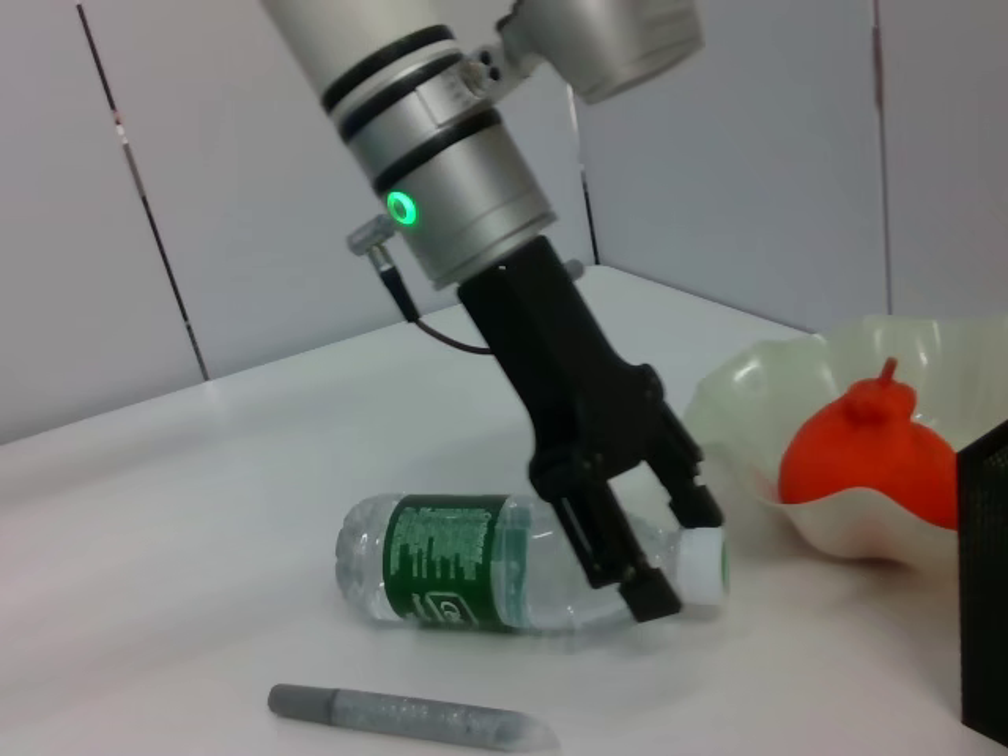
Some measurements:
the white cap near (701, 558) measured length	0.031 m.
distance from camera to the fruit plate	0.533 m.
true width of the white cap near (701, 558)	0.020 m.
